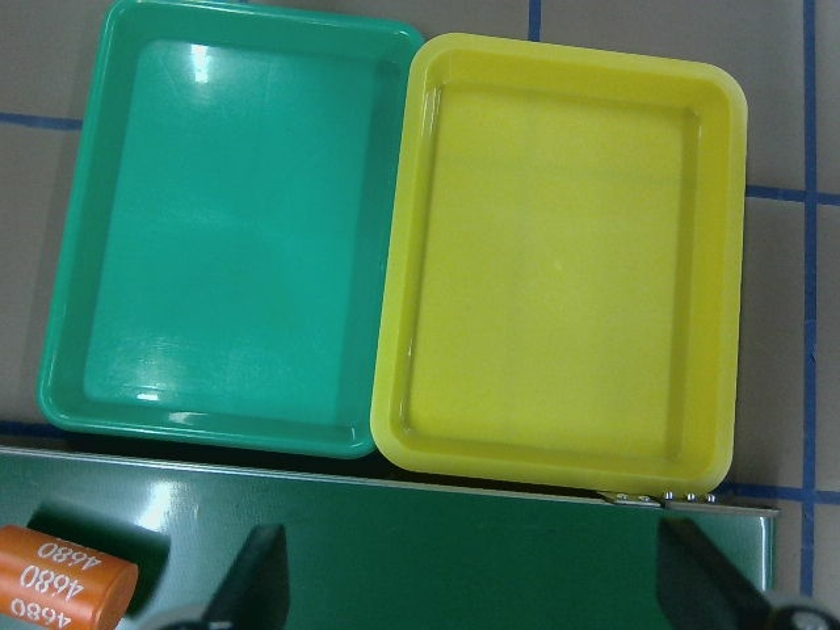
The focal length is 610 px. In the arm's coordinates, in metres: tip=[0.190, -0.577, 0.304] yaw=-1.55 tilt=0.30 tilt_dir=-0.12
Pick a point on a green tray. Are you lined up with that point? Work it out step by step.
Green tray: at (214, 318)
Spot straight below the gripper: (426, 468)
Gap right in the picture ≈ -0.158 m
Gap up in the picture ≈ 0.113 m
Picture right, in the arm's axes = (cos(yaw), sin(yaw)) = (cos(-1.55), sin(-1.55)) = (0.021, -1.000)
Picture up, in the arm's axes = (-sin(yaw), cos(yaw)) = (1.000, 0.021)
Move = gap right · picture right + gap up · picture up = -0.158 · (0.021, -1.000) + 0.113 · (1.000, 0.021) = (0.110, 0.160) m
Target = tip + move = (0.190, -0.577) + (0.110, 0.160) = (0.300, -0.417) m
Distance to move = √(0.110² + 0.160²) = 0.194 m
Lined up (within 0.02 m)? 0.194 ≥ 0.02, so no
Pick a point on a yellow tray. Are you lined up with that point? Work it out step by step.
Yellow tray: at (558, 335)
Spot straight below the gripper: (426, 468)
Gap right in the picture ≈ 0.104 m
Gap up in the picture ≈ 0.096 m
Picture right, in the arm's axes = (cos(yaw), sin(yaw)) = (cos(-1.55), sin(-1.55)) = (0.021, -1.000)
Picture up, in the arm's axes = (-sin(yaw), cos(yaw)) = (1.000, 0.021)
Move = gap right · picture right + gap up · picture up = 0.104 · (0.021, -1.000) + 0.096 · (1.000, 0.021) = (0.098, -0.102) m
Target = tip + move = (0.190, -0.577) + (0.098, -0.102) = (0.288, -0.679) m
Distance to move = √(0.098² + (-0.102)²) = 0.141 m
Lined up (within 0.02 m)? 0.141 ≥ 0.02, so no
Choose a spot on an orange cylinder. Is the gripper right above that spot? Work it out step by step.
Orange cylinder: at (59, 584)
Spot straight below the gripper: (426, 468)
Gap right in the picture ≈ -0.217 m
Gap up in the picture ≈ -0.057 m
Picture right, in the arm's axes = (cos(yaw), sin(yaw)) = (cos(-1.55), sin(-1.55)) = (0.021, -1.000)
Picture up, in the arm's axes = (-sin(yaw), cos(yaw)) = (1.000, 0.021)
Move = gap right · picture right + gap up · picture up = -0.217 · (0.021, -1.000) + (-0.057) · (1.000, 0.021) = (-0.062, 0.216) m
Target = tip + move = (0.190, -0.577) + (-0.062, 0.216) = (0.128, -0.361) m
Distance to move = √((-0.062)² + 0.216²) = 0.225 m
Lined up (within 0.02 m)? 0.225 ≥ 0.02, so no
